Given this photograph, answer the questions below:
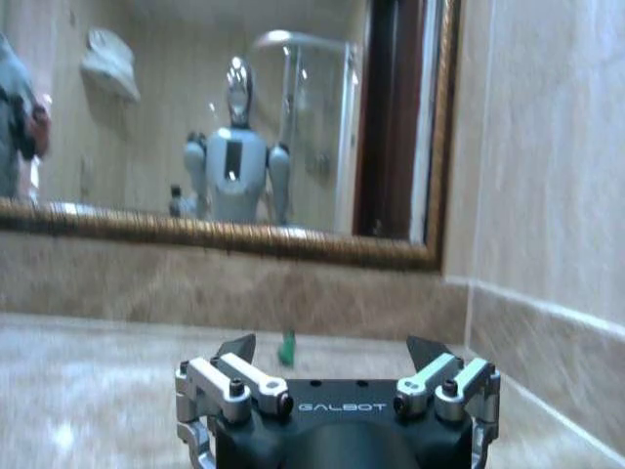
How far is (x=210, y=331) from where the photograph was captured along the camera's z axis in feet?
2.222

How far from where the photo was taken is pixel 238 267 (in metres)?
0.686

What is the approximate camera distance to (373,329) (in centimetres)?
72.7

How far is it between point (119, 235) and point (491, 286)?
2.581 feet

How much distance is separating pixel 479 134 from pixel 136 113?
72.4 centimetres

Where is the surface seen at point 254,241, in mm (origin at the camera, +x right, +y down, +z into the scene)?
(-131, 2, 679)

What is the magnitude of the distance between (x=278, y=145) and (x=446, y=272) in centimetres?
44.9

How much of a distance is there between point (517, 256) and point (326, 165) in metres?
0.395

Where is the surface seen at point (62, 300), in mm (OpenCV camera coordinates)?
(-519, 91, 648)

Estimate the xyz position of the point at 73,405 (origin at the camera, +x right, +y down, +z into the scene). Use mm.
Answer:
(-302, 154, 396)

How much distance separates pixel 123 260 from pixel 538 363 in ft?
2.646

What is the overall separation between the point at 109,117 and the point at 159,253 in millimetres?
214

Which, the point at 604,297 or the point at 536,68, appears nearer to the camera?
the point at 604,297

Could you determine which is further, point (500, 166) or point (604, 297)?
point (500, 166)

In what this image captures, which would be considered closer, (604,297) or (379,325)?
(604,297)

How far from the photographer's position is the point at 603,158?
466mm

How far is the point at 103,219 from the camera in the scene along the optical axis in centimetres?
63.8

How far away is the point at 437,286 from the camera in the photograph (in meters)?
0.745

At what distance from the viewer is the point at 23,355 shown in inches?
19.79

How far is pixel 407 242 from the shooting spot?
71.8 cm

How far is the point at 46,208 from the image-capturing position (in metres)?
0.625
